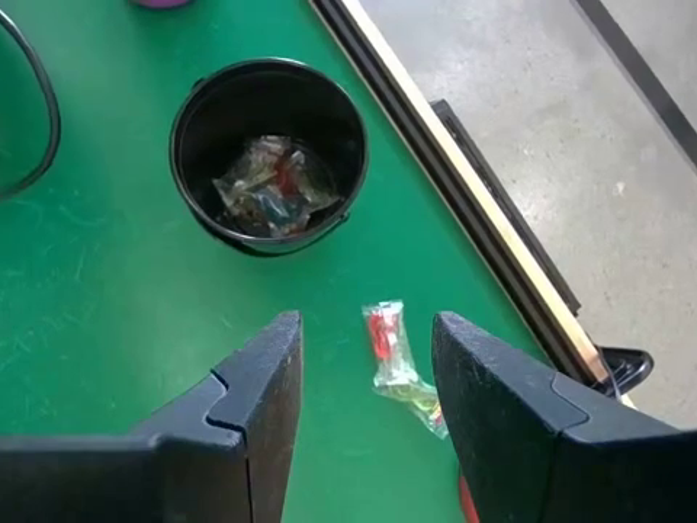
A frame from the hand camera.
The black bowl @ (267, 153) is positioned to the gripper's left.
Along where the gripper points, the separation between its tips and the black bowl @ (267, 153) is 0.352 m.
